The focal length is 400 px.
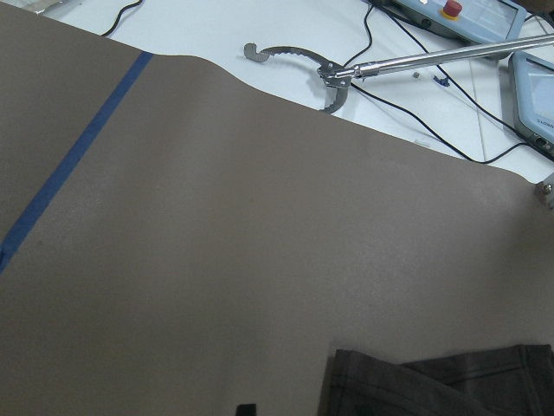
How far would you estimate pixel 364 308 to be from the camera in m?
0.26

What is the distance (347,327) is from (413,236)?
0.312ft

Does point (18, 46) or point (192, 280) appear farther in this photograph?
point (18, 46)

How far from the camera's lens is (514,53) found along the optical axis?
2.238ft

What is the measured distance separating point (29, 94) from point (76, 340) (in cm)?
18.5

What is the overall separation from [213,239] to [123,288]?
0.06m

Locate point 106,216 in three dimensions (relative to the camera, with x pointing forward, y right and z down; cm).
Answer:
(24.9, -10.6, 0.4)

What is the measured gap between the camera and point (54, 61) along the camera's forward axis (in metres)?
0.31

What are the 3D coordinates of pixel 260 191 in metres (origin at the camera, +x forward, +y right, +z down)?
(0.289, -0.012, -0.013)

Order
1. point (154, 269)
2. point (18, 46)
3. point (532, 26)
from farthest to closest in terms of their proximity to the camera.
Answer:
point (532, 26) → point (18, 46) → point (154, 269)

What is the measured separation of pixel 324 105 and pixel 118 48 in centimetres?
27.0

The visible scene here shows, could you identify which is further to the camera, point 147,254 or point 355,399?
point 147,254

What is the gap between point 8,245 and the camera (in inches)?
8.82

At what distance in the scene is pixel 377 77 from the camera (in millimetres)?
590

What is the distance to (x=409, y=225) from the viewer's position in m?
0.30

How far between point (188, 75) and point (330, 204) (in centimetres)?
16.2

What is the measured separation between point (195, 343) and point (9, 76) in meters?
0.24

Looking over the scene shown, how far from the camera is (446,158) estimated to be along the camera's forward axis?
359 millimetres

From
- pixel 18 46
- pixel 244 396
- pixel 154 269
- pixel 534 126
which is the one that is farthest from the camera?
pixel 534 126

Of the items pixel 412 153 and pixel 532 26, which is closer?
pixel 412 153

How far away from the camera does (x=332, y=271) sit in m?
0.27

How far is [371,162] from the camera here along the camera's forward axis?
33.5cm

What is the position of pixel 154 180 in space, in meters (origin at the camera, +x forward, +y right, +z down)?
(0.272, -0.083, -0.020)
